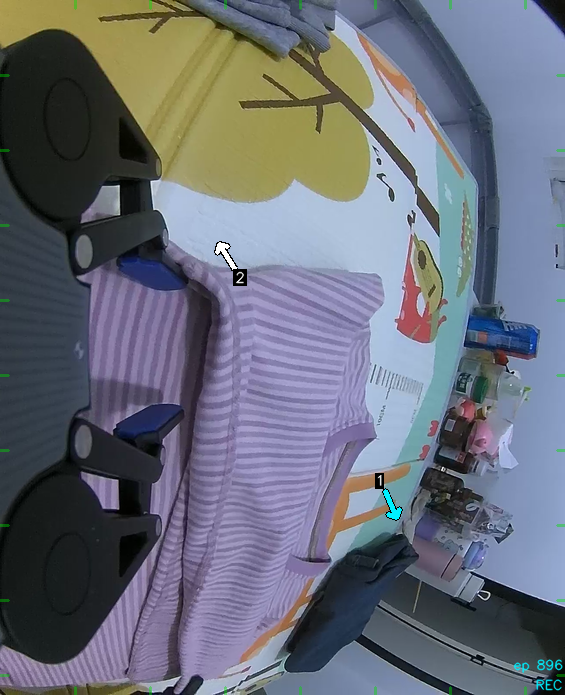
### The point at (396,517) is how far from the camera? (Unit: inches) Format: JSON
{"value_in": 19.9}

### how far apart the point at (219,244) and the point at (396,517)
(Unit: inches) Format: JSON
{"value_in": 22.3}

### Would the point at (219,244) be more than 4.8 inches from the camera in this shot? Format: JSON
{"value": true}

